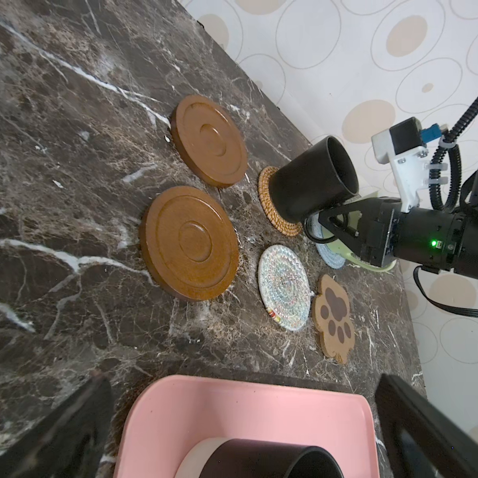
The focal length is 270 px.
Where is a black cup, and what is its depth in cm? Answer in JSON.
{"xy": [316, 181], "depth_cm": 33.9}
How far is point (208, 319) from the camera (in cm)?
26.3
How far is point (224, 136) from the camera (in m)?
0.346
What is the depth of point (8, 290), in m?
0.166
